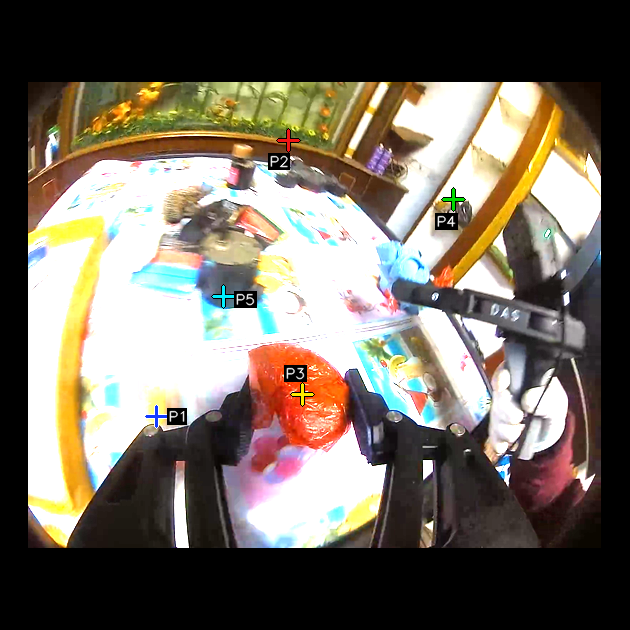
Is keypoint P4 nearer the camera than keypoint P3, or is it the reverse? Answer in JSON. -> {"answer": "keypoint P3"}
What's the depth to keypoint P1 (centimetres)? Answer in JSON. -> {"answer_cm": 12.7}
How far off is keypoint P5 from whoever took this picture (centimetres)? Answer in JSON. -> {"answer_cm": 19.4}
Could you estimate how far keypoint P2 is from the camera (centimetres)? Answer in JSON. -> {"answer_cm": 102.3}
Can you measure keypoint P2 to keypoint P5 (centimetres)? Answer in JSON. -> {"answer_cm": 134.1}
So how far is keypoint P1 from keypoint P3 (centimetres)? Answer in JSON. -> {"answer_cm": 12.4}
